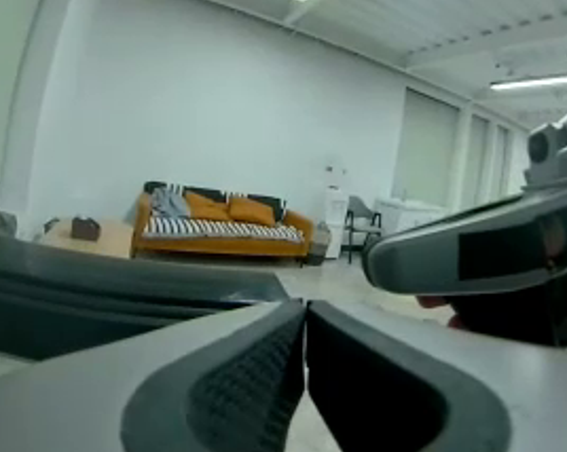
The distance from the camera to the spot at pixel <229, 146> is 3.58 m.
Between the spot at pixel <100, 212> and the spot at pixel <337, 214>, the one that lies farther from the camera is the spot at pixel <337, 214>.
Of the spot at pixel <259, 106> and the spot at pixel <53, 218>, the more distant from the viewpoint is the spot at pixel <259, 106>.
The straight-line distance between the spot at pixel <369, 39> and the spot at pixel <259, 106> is 1.90 m.
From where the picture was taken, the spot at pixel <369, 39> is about 3.80 m away.
